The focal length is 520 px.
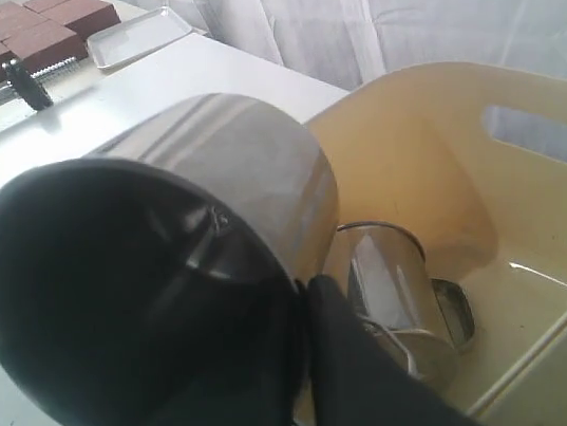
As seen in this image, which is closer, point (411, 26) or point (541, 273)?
point (541, 273)

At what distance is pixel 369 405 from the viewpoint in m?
0.070

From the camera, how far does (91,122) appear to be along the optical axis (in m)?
0.743

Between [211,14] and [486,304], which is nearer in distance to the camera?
[486,304]

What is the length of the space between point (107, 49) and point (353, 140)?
0.849 meters

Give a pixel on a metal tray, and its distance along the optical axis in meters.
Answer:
(145, 38), 1.010 meters

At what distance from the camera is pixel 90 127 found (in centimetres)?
73.3

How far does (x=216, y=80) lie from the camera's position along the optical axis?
72.0cm

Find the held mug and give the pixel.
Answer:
(233, 161)

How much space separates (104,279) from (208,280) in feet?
0.105

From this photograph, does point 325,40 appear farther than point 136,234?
Yes

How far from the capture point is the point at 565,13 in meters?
0.384

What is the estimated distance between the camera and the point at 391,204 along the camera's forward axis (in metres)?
0.362

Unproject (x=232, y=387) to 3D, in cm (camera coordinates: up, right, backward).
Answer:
(-2.4, -0.7, -7.5)

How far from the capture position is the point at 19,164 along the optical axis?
71.1 centimetres

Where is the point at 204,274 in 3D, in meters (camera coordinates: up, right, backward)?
(-0.020, -0.026, -0.170)

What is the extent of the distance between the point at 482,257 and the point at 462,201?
1.57 inches

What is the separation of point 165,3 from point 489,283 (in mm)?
1090

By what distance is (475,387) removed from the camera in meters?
0.298
